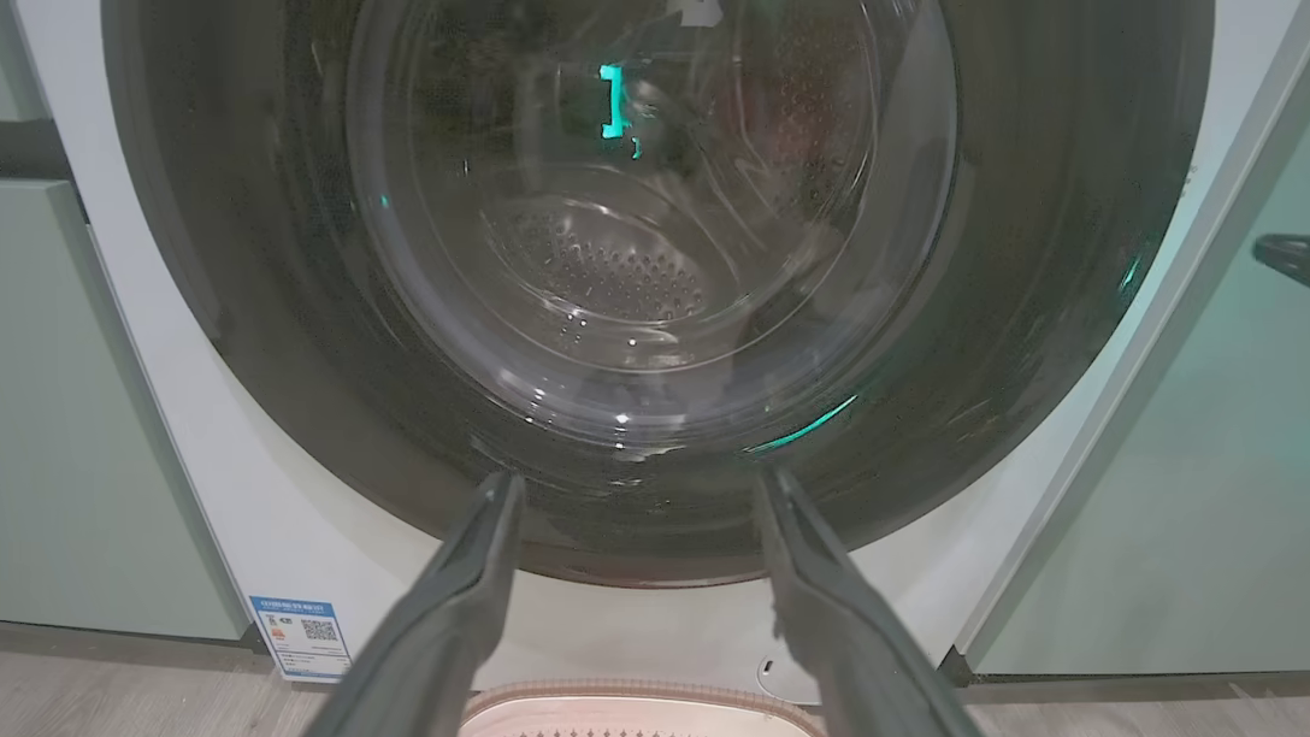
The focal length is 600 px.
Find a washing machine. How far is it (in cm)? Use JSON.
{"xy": [644, 248], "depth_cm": 35.6}
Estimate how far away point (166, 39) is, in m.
0.24
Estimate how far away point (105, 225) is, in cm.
31.0
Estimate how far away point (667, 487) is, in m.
0.38
